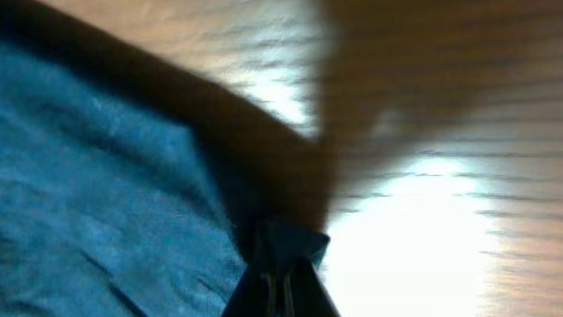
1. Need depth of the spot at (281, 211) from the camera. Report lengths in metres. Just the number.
0.103
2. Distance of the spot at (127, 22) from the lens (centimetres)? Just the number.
8.4
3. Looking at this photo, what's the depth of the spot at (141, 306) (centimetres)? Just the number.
13.3
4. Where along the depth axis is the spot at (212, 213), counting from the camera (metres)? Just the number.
0.101
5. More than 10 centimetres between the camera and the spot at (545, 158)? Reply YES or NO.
NO
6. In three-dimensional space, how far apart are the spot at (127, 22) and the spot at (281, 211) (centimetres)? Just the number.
5.8
